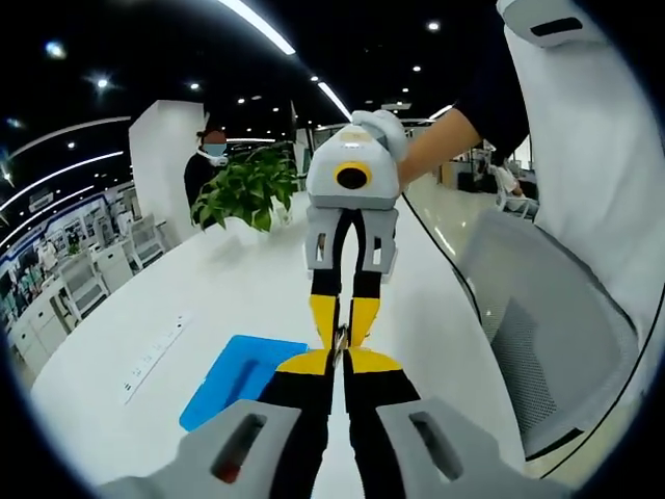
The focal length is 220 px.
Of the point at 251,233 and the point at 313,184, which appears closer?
the point at 313,184

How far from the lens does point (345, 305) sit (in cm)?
40.2

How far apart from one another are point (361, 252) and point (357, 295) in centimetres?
4.0

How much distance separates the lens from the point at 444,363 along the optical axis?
0.804 ft

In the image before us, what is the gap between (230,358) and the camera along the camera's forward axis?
0.25 meters

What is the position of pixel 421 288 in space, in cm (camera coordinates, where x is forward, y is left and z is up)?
(41.4, -17.0, -7.7)

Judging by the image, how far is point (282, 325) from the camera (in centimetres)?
36.7

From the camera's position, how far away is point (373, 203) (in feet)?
0.60

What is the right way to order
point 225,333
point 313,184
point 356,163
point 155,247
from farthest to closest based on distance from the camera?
1. point 155,247
2. point 225,333
3. point 313,184
4. point 356,163

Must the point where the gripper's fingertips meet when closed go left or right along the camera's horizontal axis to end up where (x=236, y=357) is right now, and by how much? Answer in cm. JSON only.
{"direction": "left", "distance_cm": 14.9}

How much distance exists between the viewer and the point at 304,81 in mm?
3272

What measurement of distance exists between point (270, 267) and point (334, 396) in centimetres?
42.2

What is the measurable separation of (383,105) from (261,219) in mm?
5883

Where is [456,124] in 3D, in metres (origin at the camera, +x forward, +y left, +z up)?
(0.223, -0.158, 0.166)

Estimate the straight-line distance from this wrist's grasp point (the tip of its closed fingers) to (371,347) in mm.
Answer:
209

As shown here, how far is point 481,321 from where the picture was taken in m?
0.32

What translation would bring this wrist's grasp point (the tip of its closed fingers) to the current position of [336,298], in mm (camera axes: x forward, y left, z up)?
(51, 4, 21)

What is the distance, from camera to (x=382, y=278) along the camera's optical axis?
6.99 inches

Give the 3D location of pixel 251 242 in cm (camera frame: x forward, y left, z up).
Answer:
(80.4, 32.9, 2.8)

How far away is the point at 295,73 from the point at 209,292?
13.286 ft

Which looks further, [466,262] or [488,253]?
[466,262]

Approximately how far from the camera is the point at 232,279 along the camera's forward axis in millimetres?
548

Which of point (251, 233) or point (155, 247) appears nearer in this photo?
point (251, 233)

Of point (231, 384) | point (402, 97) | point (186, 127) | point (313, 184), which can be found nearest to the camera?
point (313, 184)

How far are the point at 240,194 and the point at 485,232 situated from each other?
68.4 cm

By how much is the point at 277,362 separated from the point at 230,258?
516 millimetres

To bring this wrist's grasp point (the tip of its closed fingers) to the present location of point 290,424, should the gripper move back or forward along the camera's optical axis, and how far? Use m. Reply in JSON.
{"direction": "back", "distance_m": 0.069}
